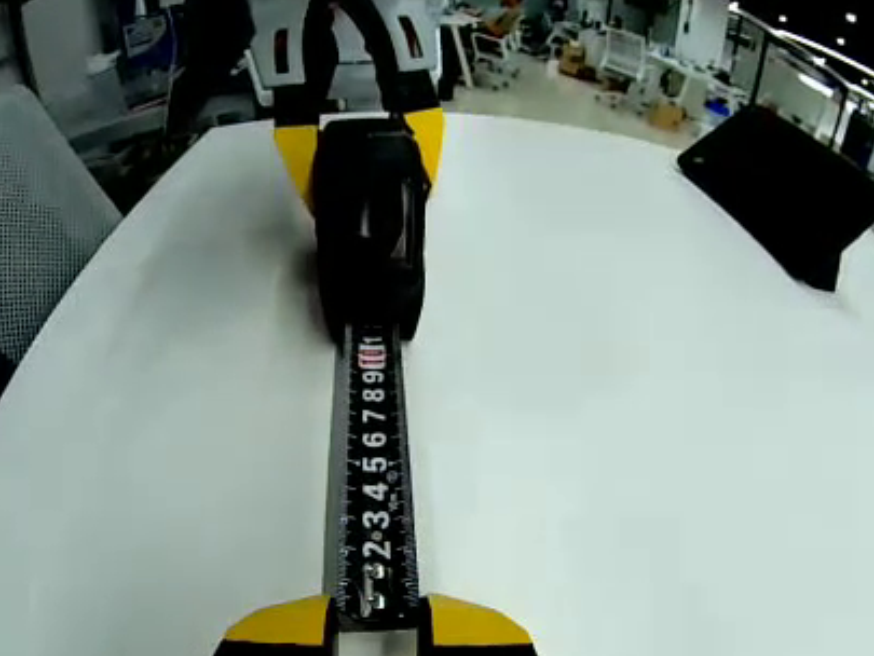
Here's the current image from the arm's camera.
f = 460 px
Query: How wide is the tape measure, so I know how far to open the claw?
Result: approximately 1.0 inches
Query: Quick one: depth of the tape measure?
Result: approximately 4.7 inches
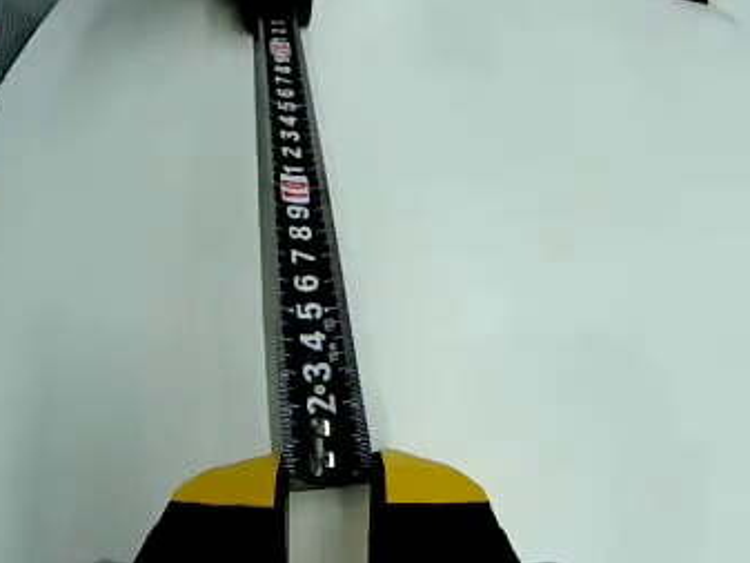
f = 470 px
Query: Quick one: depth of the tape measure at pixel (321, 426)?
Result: approximately 4.8 inches
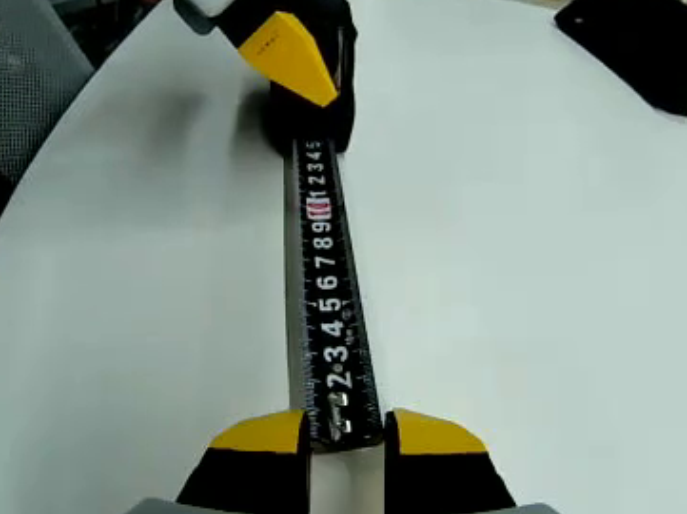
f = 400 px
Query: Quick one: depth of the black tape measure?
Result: approximately 5.7 inches
